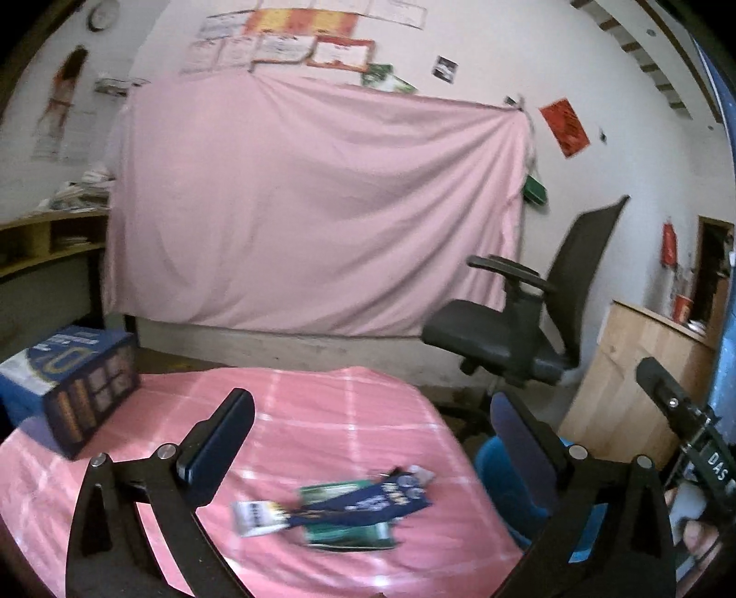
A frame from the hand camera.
Prompt: I'd like the distance from the camera to the spot at pixel (445,265). Round it.
Response: Roughly 116 cm.

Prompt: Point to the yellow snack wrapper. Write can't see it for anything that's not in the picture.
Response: can't see it

Prompt: Point to a desk. Write can't see it for anything that's not in the picture.
Response: (322,405)

Prompt: At which pixel can you see a dark blue wrapper, and how far away, in cm? Write can't see it for anything that's not in the picture.
Response: (368,499), 19 cm

Prompt: how far past the spot at pixel (309,429) is the spot at pixel (288,79), depth-wise
Round it.
Response: Roughly 56 cm.

